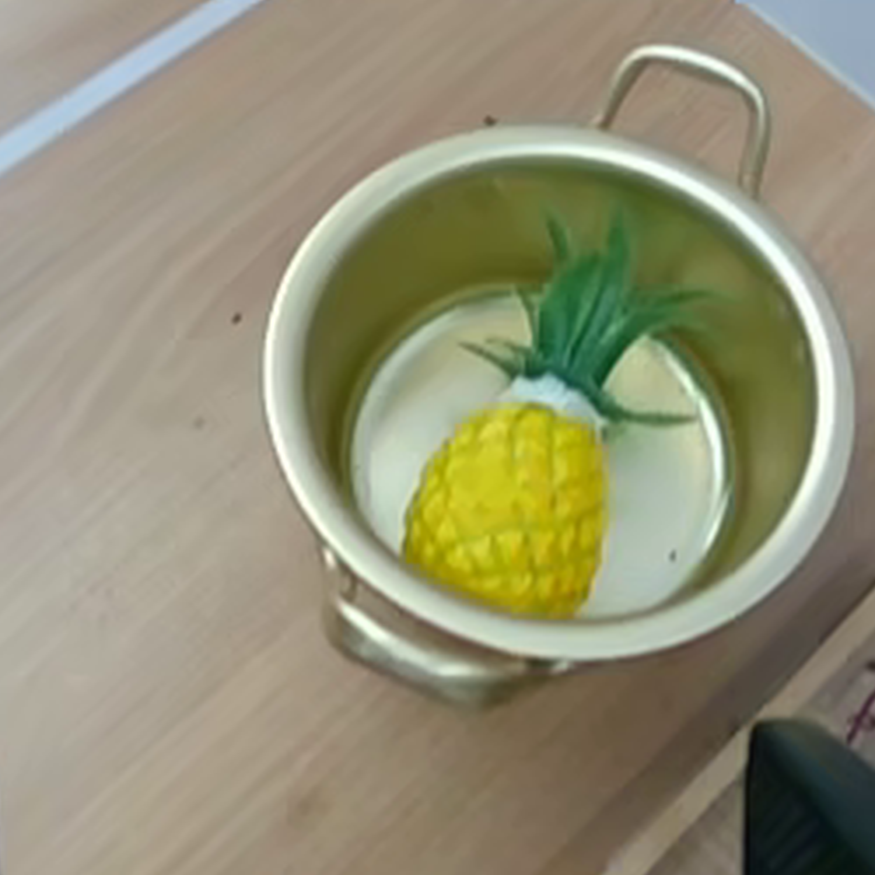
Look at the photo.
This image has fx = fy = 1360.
1. Ignore everything else; how wide is the pot?
[A] 4 in [B] 19 in [C] 6 in [D] 11 in
[C] 6 in
2. I'd like the distance from the camera to the pot.
[A] 30 in [B] 17 in
[B] 17 in
